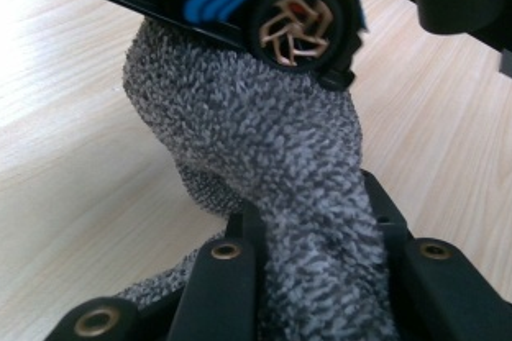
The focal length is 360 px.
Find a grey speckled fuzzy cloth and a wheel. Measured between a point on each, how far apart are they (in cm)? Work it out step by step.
Grey speckled fuzzy cloth: at (256, 131), depth ≈ 7.8 cm
Wheel: at (296, 27), depth ≈ 8.0 cm
Difference across the image ≈ 2.6 cm
Depth difference = 8.0 - 7.8 = 0.2 cm
Straight-line distance = sqrt(difference across the image^2 + depth difference^2) = sqrt(2.6^2 + 0.2^2) = 2.6 cm
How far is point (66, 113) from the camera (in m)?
0.175
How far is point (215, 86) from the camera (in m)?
0.076
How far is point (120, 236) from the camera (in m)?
0.148
